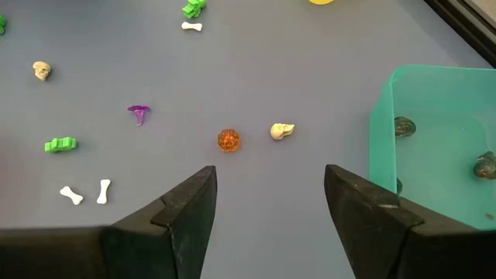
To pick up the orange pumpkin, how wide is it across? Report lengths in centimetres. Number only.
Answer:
2.2
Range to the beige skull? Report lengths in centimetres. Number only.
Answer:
25.3
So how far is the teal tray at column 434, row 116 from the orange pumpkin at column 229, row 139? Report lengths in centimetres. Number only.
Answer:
20.9
